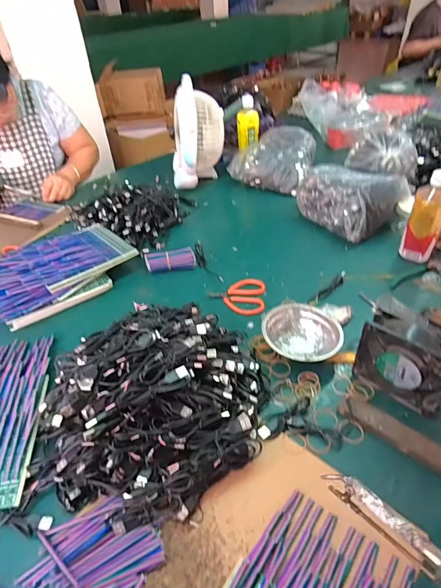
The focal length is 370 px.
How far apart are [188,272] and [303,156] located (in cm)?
50.6

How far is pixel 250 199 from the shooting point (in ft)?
3.466

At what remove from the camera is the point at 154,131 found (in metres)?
2.400

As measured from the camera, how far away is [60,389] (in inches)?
20.59

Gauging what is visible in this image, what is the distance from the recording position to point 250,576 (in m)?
0.381

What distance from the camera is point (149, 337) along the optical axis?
0.489 meters

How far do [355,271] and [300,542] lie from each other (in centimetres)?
52.1

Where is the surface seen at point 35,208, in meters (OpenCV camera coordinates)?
(-0.526, -0.242, 1.040)

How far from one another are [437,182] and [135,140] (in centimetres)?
211.5

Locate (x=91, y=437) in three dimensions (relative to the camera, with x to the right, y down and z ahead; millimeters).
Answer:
(-152, 170, 434)

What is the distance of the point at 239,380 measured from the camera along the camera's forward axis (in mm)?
552

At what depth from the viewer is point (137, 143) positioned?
2410 millimetres

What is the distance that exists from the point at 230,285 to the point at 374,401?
340 millimetres

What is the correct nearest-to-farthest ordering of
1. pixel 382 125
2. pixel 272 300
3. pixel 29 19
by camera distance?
1. pixel 272 300
2. pixel 382 125
3. pixel 29 19

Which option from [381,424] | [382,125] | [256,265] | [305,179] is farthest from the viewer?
[382,125]

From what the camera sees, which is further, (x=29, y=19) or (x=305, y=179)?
(x=29, y=19)

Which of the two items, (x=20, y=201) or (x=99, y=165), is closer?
(x=20, y=201)

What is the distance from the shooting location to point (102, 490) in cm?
45.1

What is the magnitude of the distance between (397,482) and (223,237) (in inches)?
24.63

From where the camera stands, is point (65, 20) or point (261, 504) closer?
point (261, 504)

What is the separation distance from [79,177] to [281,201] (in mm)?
641

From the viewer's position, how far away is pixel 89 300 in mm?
755

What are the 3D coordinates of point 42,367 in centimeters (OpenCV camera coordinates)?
(-28.9, 11.9, 59.5)
